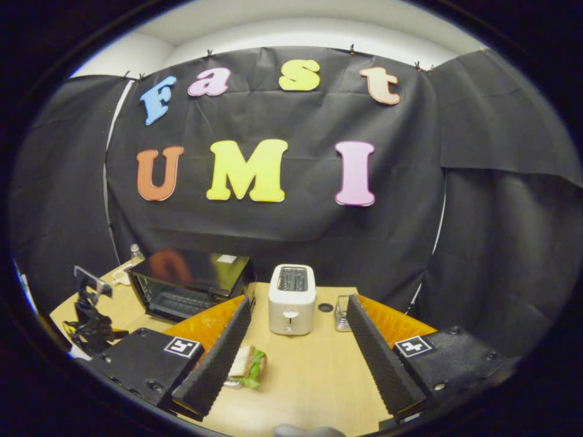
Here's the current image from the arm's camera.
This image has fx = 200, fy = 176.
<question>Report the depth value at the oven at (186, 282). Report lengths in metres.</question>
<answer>That's 0.402 m.</answer>
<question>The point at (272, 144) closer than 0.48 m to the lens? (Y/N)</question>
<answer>N.</answer>
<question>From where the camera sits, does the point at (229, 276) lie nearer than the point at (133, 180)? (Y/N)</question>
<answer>Y.</answer>
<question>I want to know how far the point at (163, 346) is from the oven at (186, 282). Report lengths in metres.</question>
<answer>About 0.417 m.</answer>
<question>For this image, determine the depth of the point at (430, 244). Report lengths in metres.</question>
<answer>Somewhere near 0.756 m.</answer>
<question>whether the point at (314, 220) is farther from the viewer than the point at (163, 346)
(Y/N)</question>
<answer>Y.</answer>
